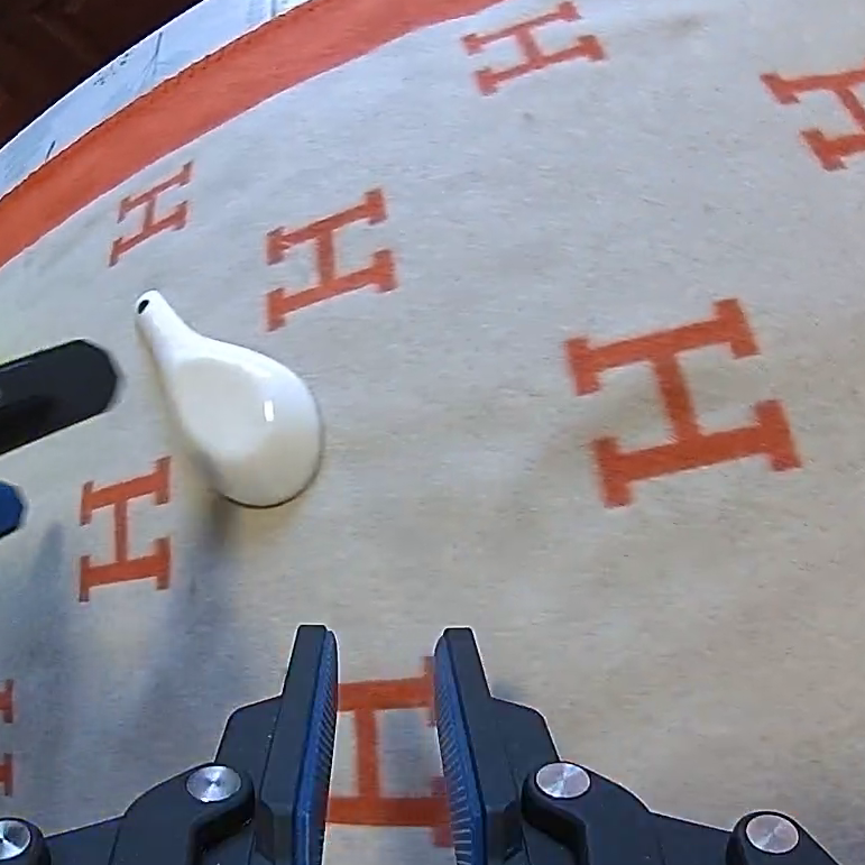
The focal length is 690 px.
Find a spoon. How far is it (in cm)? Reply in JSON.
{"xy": [237, 411], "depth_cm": 19.3}
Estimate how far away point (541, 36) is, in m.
0.206
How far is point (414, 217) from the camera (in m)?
0.203
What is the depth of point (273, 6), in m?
0.316
